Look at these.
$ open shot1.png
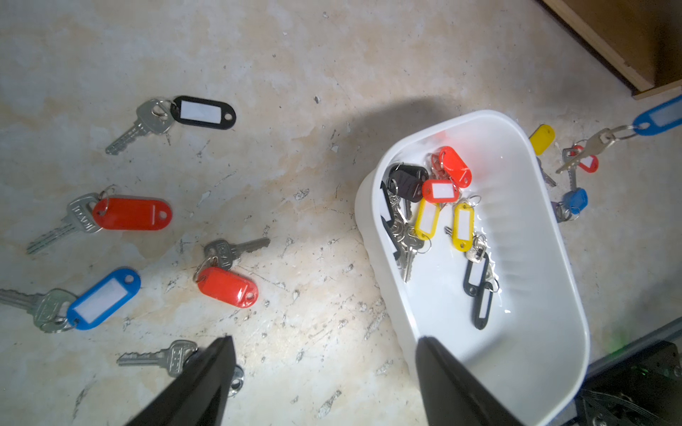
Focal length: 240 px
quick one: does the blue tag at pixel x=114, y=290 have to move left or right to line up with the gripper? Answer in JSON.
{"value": "right"}

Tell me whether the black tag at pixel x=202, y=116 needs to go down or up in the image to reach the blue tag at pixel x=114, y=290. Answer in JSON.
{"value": "down"}

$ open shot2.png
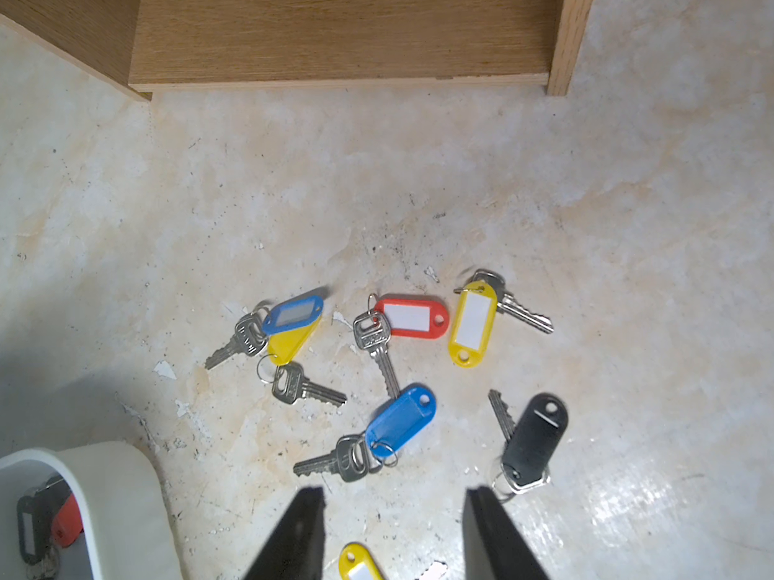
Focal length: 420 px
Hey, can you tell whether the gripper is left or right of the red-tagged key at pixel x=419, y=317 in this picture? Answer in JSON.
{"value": "left"}

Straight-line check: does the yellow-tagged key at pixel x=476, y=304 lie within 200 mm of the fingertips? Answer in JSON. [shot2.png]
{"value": true}

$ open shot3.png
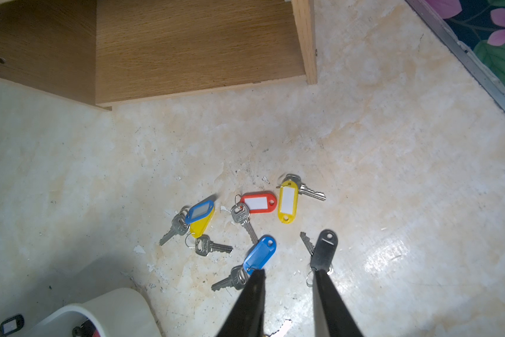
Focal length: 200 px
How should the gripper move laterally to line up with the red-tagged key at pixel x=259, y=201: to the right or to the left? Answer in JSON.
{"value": "left"}

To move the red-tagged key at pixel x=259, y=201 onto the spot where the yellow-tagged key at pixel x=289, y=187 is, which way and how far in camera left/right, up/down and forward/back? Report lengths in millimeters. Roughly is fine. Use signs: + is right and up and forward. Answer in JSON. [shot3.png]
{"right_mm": 36, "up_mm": 16, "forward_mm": -8}

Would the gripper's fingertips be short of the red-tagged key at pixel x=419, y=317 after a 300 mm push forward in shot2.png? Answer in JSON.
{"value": false}

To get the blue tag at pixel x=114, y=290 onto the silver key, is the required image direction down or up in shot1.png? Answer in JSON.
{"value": "up"}

